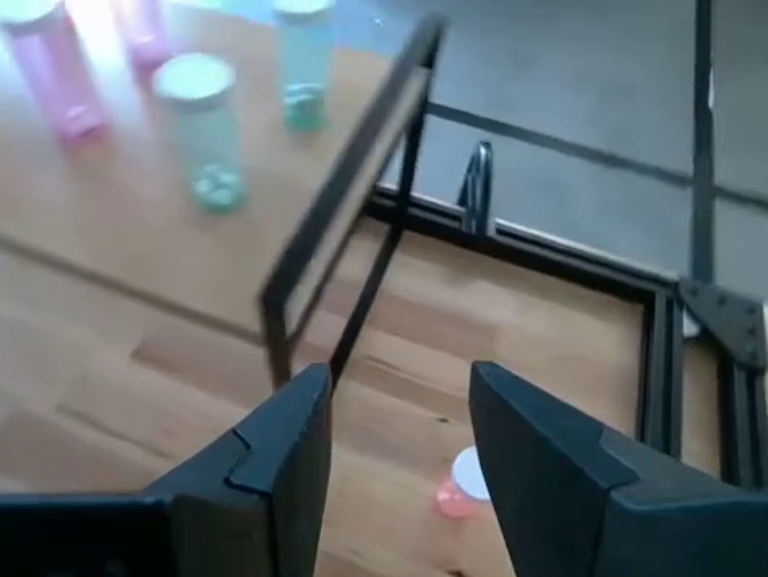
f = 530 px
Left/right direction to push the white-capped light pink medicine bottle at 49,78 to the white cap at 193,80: right.
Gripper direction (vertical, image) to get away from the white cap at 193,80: down.
